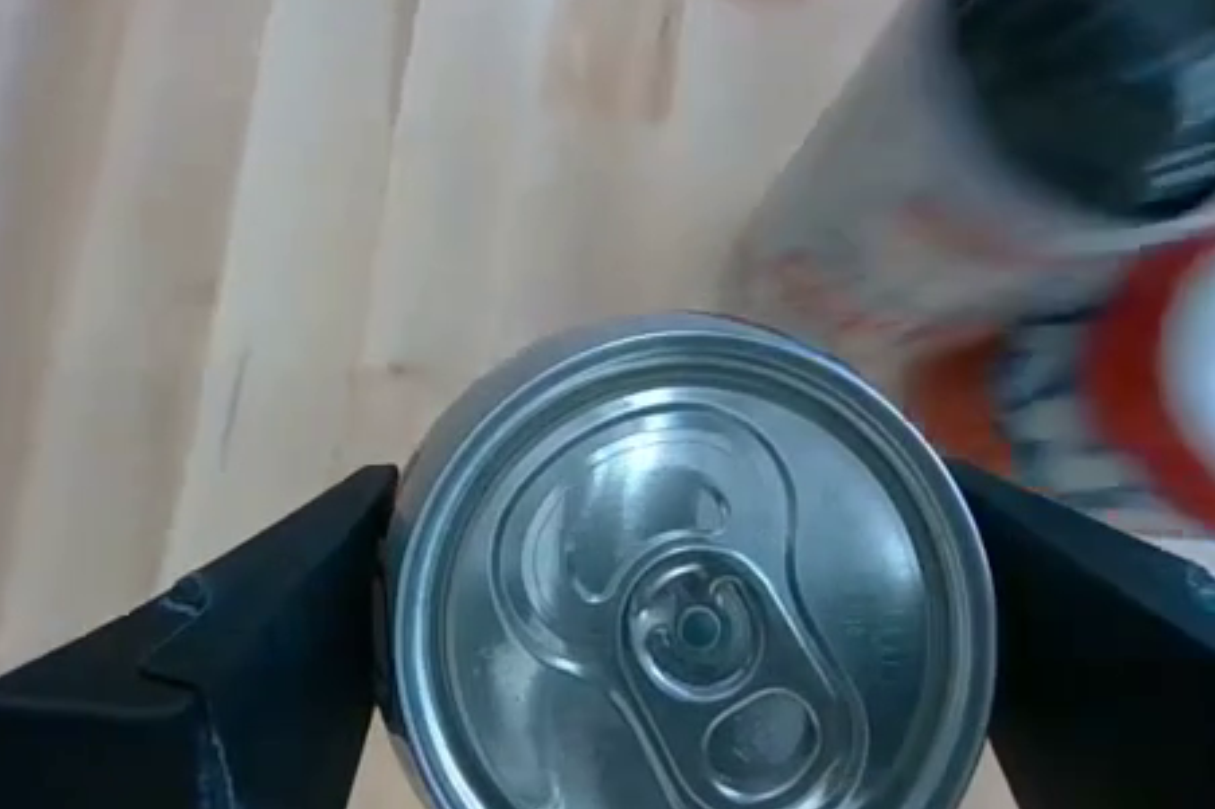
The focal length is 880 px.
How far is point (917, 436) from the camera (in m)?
0.088
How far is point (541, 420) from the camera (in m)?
0.084
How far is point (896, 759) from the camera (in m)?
0.081
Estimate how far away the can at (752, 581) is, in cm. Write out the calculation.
Real size: about 5.9 cm
Edges: (388, 581), (987, 581)
Apparent size = 987 - 388 = 599 px
Distance from the camera = focal length * real size / apparent size = 880 * 5.9 / 599 = 8.7 cm
